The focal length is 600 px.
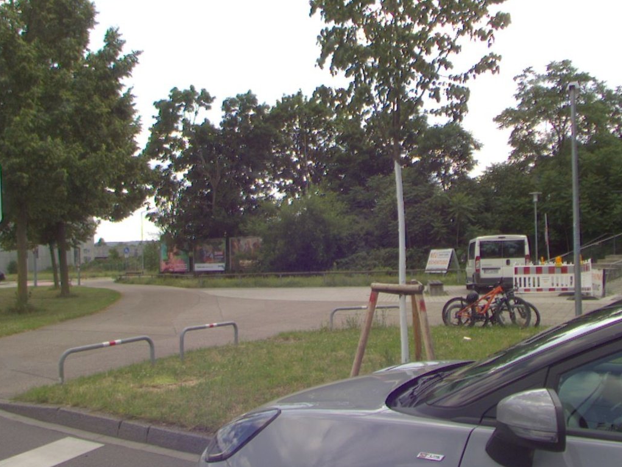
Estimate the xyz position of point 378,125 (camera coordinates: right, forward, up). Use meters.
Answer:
(0.64, 5.69, 0.97)

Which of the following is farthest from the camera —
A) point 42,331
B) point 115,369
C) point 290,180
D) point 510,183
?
point 290,180

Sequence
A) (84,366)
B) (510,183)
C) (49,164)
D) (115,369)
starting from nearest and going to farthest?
1. (115,369)
2. (84,366)
3. (49,164)
4. (510,183)

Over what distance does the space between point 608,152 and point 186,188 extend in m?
33.1

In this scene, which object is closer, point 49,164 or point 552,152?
point 49,164

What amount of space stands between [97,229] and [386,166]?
93.3 feet

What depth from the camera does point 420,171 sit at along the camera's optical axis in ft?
162

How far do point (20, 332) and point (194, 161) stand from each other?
131ft

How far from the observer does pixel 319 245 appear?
142ft

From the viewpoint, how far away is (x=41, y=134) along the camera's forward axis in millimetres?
18564

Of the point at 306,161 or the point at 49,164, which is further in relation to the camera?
the point at 306,161

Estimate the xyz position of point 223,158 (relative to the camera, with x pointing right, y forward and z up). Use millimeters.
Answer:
(-7577, 52596, 6234)

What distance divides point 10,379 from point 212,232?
140ft

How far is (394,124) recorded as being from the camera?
5.84 m

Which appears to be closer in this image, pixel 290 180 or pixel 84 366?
pixel 84 366

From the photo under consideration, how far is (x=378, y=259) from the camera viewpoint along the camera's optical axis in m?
43.3

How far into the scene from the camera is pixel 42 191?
2135cm

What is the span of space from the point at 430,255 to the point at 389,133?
114 ft

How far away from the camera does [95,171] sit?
1812cm

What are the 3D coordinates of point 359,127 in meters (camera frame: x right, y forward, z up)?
(0.49, 6.15, 1.03)

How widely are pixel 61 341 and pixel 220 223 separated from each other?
3985 cm

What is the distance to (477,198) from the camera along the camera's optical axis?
150 feet

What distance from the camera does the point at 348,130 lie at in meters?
6.19
